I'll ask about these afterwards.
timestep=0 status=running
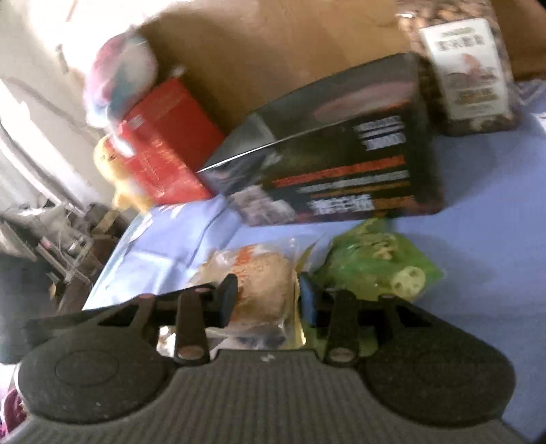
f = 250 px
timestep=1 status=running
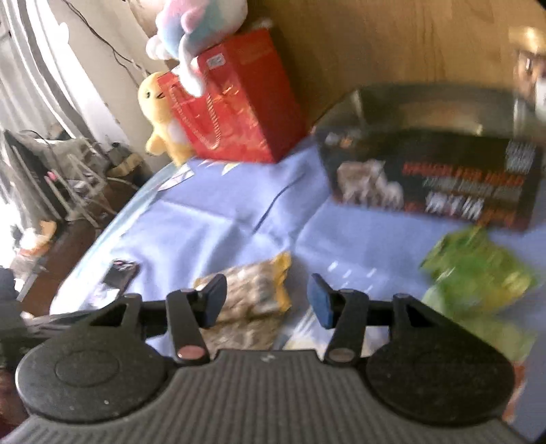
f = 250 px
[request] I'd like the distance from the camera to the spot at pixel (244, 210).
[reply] 30.4 cm.
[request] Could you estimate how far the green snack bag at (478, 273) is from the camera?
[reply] 11.6 cm.
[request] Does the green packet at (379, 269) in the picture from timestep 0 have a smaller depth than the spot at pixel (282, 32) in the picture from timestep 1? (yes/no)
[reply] Yes.
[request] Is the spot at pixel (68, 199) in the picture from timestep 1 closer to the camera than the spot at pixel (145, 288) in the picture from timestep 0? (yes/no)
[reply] No.
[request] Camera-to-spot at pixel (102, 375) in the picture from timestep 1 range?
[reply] 4.1 cm.
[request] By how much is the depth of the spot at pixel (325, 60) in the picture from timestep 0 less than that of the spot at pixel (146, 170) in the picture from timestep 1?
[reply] 42.1 cm.
